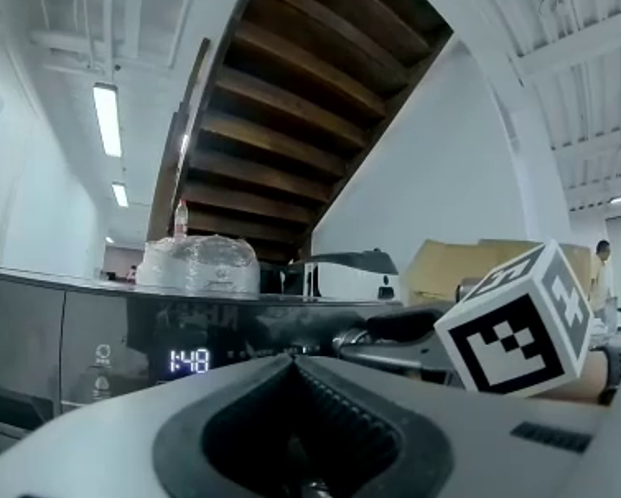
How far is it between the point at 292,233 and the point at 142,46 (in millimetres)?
2054

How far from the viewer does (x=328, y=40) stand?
1157 millimetres

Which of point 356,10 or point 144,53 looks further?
point 144,53

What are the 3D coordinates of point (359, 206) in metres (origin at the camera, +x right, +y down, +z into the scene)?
(0.394, -0.332, 1.941)

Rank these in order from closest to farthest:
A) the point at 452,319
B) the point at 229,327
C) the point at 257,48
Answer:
the point at 452,319 < the point at 229,327 < the point at 257,48

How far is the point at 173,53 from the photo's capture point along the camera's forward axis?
4.099 ft

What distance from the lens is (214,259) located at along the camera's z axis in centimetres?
105.4

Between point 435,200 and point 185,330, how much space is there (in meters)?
1.59

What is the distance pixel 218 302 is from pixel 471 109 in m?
1.75

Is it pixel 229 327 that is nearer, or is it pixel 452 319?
pixel 452 319

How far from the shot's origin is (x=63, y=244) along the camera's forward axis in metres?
2.16

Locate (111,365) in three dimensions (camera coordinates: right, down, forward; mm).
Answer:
(-147, 90, 144)

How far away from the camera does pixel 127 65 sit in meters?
1.41

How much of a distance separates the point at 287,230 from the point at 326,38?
5.335 feet

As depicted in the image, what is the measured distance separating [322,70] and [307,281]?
1.27 metres

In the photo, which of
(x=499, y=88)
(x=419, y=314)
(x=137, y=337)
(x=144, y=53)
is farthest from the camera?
(x=499, y=88)

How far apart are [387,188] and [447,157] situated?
0.47 m

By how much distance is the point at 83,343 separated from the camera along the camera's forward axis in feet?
0.45

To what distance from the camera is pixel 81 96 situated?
1.55 meters

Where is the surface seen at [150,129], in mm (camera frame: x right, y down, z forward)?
(-1742, -1313, 2229)

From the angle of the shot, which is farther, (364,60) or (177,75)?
(177,75)

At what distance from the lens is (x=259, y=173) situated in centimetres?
172.5

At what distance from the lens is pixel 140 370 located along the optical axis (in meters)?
0.15
